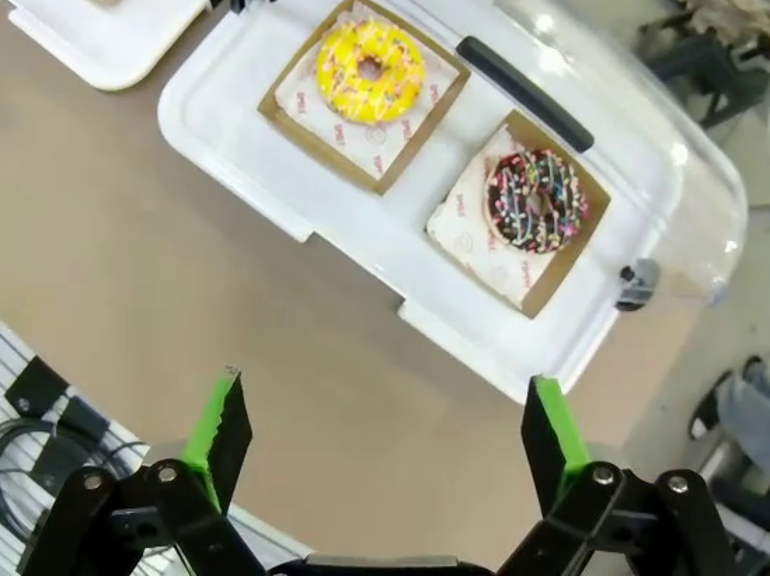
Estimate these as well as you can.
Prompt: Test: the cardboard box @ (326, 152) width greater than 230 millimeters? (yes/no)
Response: No.

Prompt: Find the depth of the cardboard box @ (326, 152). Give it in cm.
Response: ~43.4 centimeters.

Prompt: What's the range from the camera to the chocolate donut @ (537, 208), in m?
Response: ~0.432 meters.

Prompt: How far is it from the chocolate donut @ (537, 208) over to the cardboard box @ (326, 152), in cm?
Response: ~19.3 centimeters.

